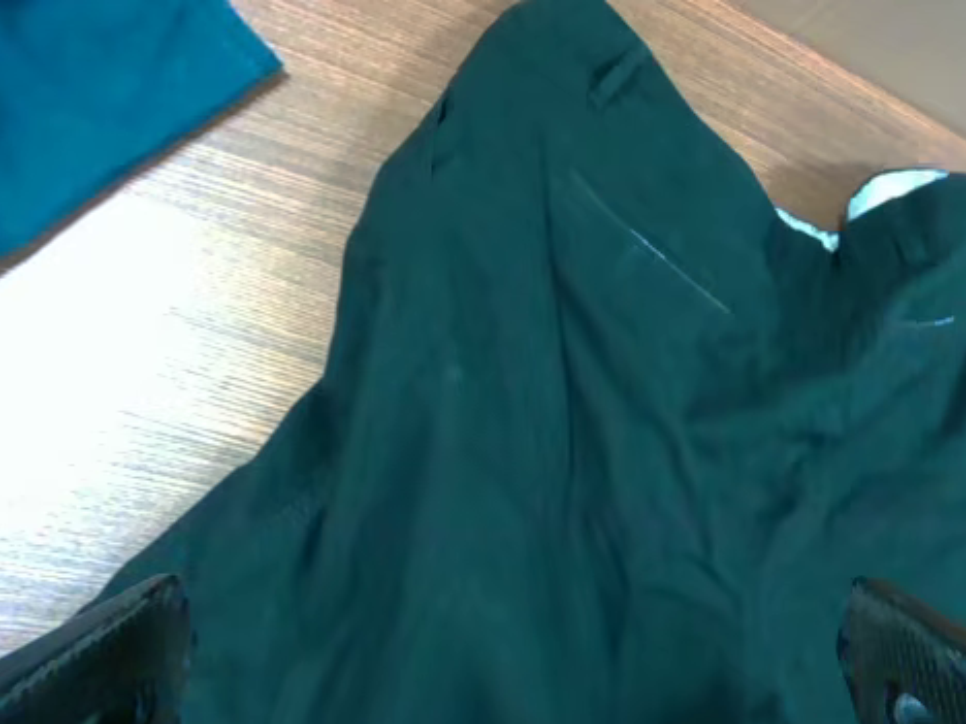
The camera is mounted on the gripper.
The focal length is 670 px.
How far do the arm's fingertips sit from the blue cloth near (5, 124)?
332 millimeters
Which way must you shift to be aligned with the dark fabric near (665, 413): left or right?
Right
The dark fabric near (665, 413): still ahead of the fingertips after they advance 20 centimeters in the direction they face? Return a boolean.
True
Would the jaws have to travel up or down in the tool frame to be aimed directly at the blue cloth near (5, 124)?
Up
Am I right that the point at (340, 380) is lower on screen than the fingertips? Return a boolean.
False
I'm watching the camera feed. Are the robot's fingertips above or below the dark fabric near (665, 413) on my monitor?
Below
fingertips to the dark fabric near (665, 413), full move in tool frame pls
81 millimeters to the right, 115 millimeters down, 259 millimeters forward
